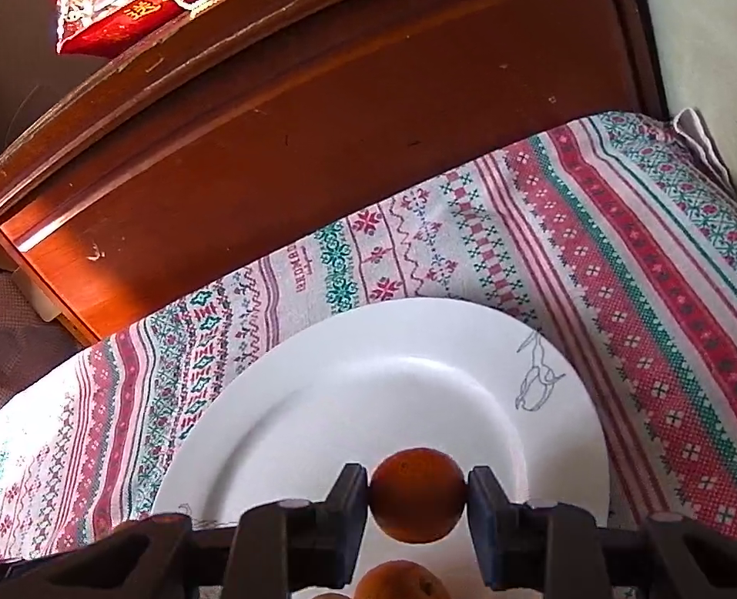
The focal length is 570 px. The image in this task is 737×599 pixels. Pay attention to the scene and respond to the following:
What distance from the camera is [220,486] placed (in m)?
0.254

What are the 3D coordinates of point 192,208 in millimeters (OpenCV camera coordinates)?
(-114, -60, 357)

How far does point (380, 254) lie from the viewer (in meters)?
0.327

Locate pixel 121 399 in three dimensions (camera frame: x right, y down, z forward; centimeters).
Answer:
(-16.7, 6.4, 35.7)

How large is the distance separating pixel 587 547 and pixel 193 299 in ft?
1.079

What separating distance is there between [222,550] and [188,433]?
0.726 ft

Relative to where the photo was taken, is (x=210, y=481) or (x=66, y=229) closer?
(x=210, y=481)

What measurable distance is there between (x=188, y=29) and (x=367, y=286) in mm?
173

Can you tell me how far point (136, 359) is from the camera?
37.4cm

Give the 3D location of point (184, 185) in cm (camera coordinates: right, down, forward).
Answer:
(-11.6, -7.2, 34.6)

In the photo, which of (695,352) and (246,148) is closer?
(695,352)

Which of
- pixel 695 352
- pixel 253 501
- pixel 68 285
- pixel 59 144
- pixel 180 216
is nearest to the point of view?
pixel 695 352

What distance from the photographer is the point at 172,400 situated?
0.331 m

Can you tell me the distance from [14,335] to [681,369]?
0.635 m

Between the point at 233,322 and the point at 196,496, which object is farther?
the point at 233,322

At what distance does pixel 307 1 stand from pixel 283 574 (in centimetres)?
27.0

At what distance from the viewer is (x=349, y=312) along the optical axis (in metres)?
0.287

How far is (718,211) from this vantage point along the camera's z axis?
0.229 metres

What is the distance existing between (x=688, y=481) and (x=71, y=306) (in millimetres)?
427

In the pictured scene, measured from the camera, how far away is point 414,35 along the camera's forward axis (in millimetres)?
289

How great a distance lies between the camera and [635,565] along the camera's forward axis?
78 millimetres

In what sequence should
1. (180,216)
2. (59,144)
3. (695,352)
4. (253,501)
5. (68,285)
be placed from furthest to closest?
1. (68,285)
2. (180,216)
3. (59,144)
4. (253,501)
5. (695,352)

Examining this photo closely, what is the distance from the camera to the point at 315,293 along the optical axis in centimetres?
32.9
